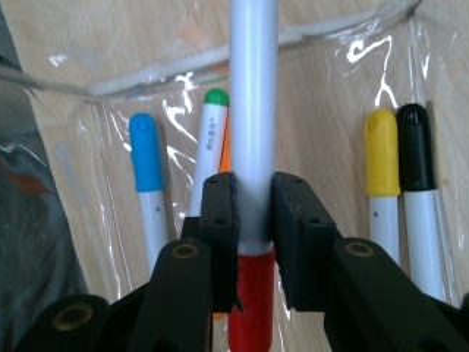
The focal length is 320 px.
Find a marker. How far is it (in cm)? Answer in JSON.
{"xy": [142, 128], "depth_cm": 18.8}
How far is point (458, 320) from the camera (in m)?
0.062
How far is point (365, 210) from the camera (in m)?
0.188
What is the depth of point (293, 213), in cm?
8.3
